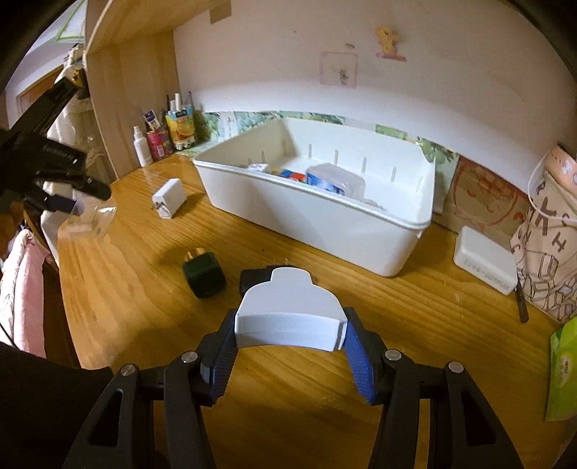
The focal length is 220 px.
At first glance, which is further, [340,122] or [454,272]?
[340,122]

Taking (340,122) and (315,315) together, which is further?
(340,122)

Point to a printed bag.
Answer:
(548,234)

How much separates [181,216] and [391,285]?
320 millimetres

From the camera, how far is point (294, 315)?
99 millimetres

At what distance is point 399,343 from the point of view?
181 mm

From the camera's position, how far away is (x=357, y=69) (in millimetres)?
271

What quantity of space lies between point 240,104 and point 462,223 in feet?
1.807

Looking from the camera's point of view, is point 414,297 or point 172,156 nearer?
point 414,297

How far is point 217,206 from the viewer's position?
12.71 inches

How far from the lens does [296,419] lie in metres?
0.142

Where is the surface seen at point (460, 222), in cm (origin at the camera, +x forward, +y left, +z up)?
(29.3, -28.3, 5.4)

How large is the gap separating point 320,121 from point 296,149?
0.087 m

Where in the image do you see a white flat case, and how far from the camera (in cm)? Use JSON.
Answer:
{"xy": [483, 259], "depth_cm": 20.7}

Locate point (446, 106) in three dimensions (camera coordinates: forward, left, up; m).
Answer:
(0.226, -0.243, 0.233)

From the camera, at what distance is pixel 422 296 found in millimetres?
213

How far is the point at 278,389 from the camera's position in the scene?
0.526ft

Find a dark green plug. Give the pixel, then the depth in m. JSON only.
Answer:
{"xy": [204, 276], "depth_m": 0.202}

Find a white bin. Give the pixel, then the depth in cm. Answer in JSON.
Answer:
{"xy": [324, 224], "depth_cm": 22.5}

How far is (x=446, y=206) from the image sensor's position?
319 millimetres

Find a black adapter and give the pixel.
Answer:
(254, 277)

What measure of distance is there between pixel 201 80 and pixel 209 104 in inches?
3.53
